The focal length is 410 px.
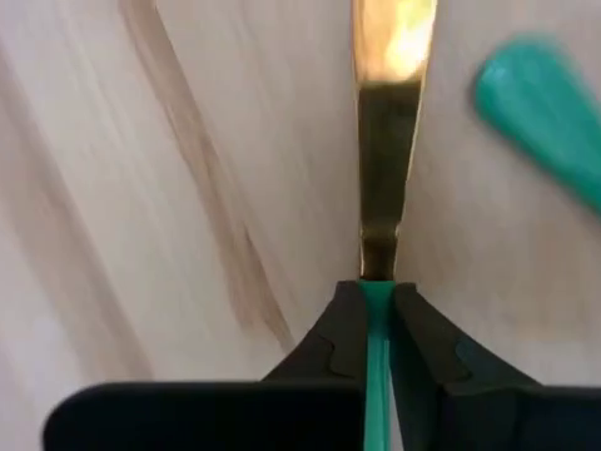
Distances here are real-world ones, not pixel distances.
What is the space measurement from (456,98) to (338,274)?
0.196 ft

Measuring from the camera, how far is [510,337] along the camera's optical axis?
0.369ft

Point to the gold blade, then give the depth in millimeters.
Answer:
(388,149), 111 millimeters

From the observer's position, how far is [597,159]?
9.7 centimetres

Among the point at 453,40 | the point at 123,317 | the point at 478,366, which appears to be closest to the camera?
the point at 478,366

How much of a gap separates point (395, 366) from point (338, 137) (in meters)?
0.064

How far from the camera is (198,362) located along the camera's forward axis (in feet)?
0.447

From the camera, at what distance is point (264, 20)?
0.117 m

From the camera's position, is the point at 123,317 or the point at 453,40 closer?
the point at 453,40

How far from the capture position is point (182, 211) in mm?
130

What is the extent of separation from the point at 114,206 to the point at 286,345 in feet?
0.231

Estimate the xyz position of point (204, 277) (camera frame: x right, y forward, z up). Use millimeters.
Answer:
(-30, 132, -16)

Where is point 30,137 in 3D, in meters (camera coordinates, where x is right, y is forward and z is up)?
(-0.086, 0.138, 0.028)

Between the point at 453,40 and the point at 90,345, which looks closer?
the point at 453,40

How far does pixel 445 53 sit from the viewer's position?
0.342 feet

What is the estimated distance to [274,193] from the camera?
0.403ft

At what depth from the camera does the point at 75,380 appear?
5.81 inches
